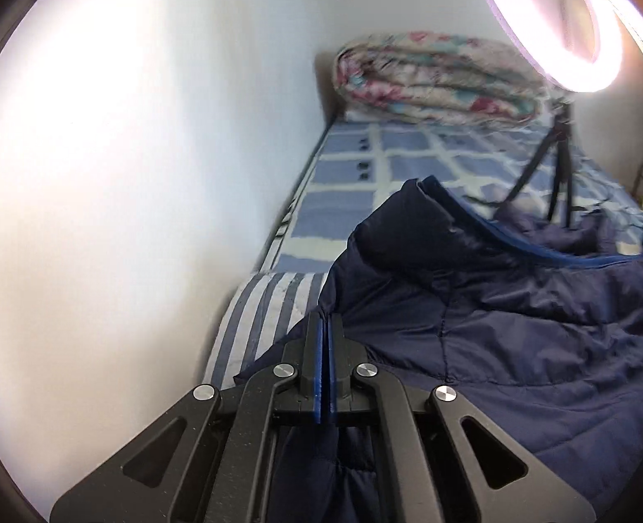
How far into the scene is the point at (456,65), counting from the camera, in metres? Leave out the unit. 0.511
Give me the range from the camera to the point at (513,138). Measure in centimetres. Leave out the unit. 57.2
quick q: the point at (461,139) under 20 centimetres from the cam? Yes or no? No
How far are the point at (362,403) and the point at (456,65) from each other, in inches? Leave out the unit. 34.2
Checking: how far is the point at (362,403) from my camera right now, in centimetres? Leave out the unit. 6.5
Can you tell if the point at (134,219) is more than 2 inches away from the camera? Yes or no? Yes
